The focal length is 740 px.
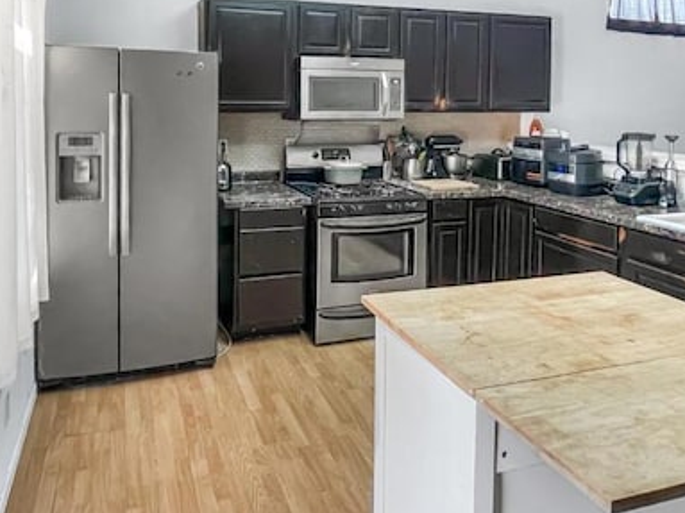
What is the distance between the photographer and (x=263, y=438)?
3182 millimetres

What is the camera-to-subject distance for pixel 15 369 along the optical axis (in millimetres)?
2468

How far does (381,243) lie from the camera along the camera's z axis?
451 centimetres

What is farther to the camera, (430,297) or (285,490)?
(285,490)

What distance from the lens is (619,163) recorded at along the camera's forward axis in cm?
426

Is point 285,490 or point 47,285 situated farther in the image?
point 47,285

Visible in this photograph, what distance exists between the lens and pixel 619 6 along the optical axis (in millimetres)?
5609

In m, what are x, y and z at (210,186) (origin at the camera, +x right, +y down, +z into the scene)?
(-0.69, -0.37, 3.90)

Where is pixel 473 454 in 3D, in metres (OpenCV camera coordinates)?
(0.27, 0.40, 1.51)

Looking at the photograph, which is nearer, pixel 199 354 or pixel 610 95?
pixel 199 354

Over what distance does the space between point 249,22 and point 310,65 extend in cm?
44

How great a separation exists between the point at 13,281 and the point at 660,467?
208 centimetres

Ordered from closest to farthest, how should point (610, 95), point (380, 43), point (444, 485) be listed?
point (444, 485), point (380, 43), point (610, 95)

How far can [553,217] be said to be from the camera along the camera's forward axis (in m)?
4.18

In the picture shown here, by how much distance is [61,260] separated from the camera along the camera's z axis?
3.63 m

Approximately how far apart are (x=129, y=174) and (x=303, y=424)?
149cm

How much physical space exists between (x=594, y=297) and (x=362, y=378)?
76.6 inches

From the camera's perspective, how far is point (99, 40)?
460 cm

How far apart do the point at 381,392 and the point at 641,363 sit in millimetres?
714

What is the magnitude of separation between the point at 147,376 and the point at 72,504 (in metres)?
1.28

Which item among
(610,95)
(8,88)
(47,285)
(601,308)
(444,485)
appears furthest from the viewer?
(610,95)

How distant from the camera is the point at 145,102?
3659 mm

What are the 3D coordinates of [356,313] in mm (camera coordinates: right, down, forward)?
(89, 347, 4490)
